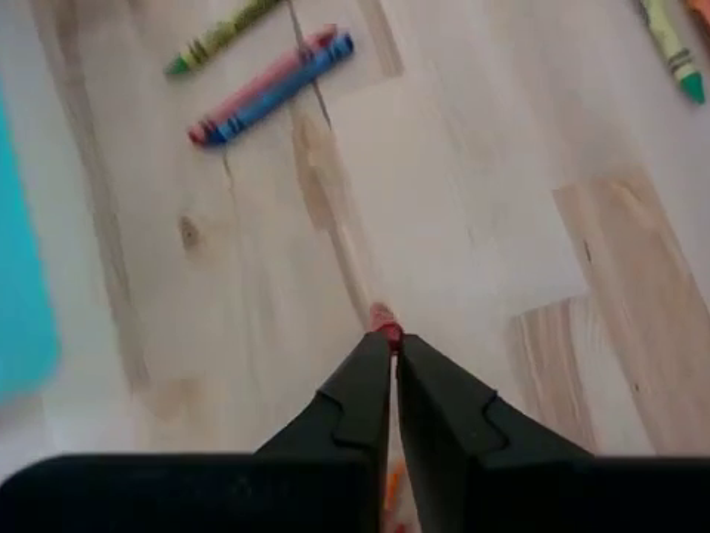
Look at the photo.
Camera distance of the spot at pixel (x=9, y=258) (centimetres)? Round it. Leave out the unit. 25
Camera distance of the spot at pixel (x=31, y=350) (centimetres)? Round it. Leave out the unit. 24
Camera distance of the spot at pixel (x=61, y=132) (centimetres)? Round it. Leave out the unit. 26
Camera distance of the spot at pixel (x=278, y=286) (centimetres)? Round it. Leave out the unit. 23
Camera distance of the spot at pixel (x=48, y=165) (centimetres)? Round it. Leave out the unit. 25
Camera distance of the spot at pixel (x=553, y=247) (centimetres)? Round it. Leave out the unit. 22
